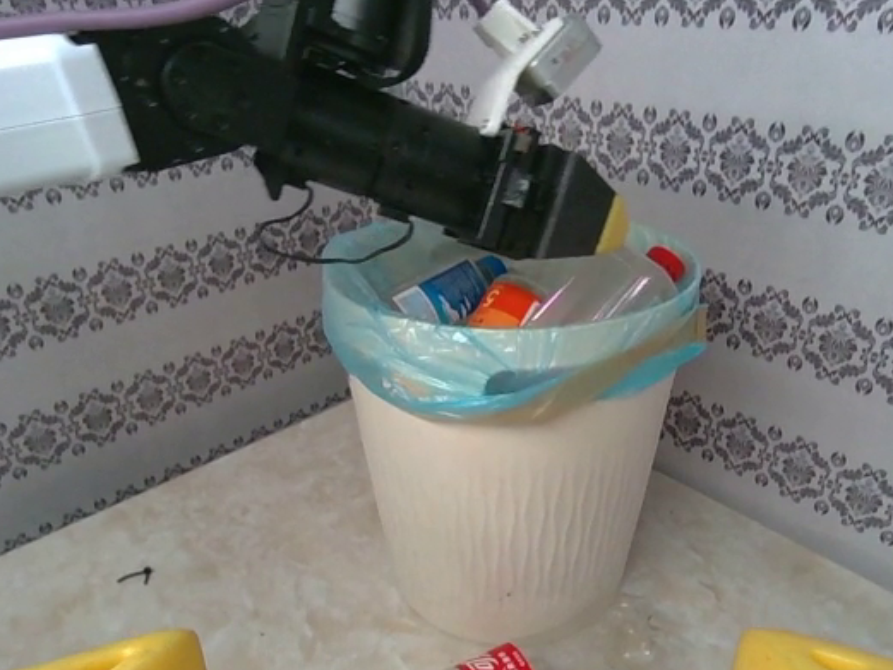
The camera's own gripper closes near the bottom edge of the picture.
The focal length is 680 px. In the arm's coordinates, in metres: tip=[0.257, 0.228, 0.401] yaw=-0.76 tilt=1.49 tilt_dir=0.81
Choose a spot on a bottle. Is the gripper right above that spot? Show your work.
Bottle: pixel (571, 290)
Where the gripper would land: below the image
Error right in the image: about 0.077 m
Error up in the image: about 0.402 m
Image right, in the arm's axes = (cos(yaw), sin(yaw)) = (cos(-0.76), sin(-0.76)) = (0.725, -0.689)
Image up, in the arm's axes = (-sin(yaw), cos(yaw)) = (0.689, 0.725)
Move = error right * image right + error up * image up = 0.077 * (0.725, -0.689) + 0.402 * (0.689, 0.725) = (0.333, 0.238) m
Goal = tip + move = (0.257, 0.228) + (0.333, 0.238) = (0.590, 0.466) m
Distance to move = sqrt(0.333^2 + 0.238^2) = 0.409 m
Lined up (within 0.02 m)? 0.409 >= 0.02, so no
